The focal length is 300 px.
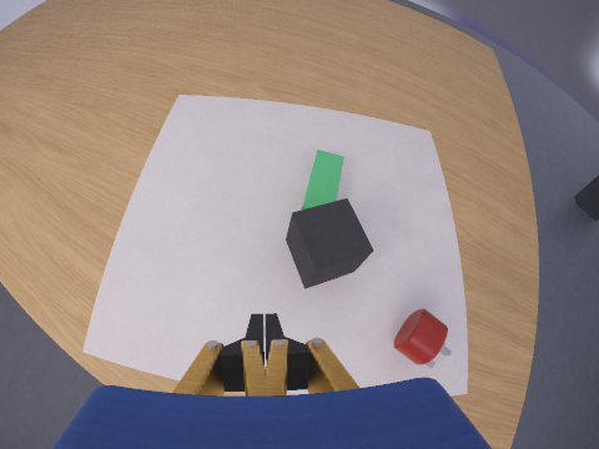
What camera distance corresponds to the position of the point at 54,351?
30.23 inches

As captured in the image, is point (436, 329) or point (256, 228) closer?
point (436, 329)

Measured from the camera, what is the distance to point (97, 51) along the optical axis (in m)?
0.42

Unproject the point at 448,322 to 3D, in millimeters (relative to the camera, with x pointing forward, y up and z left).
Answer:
(267, -99, -156)

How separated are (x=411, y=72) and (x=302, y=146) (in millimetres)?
320

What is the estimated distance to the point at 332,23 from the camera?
1.817 ft

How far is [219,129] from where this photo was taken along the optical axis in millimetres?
344

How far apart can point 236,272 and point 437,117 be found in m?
0.39

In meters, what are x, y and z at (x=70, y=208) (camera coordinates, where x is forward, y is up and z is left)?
(0.263, 0.018, 0.258)

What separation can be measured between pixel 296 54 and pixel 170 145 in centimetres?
28.7

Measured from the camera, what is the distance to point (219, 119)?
353 millimetres

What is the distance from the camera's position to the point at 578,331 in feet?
3.71

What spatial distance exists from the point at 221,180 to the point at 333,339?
0.20m

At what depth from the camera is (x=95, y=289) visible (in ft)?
0.75

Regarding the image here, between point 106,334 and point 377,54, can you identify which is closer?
point 106,334

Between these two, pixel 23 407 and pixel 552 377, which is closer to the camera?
pixel 23 407

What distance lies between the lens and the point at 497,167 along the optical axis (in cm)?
39.7
